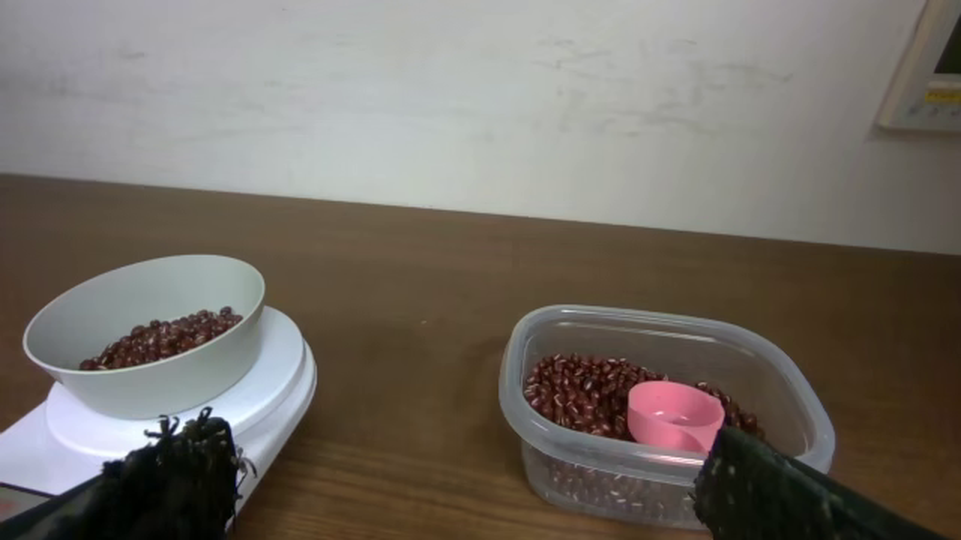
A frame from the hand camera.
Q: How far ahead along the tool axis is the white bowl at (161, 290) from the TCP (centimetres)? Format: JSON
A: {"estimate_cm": 22.1}
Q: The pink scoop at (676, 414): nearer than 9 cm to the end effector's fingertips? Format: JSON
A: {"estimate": false}
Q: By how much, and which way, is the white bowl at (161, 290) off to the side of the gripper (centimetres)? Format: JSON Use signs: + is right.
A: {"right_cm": -21.7}
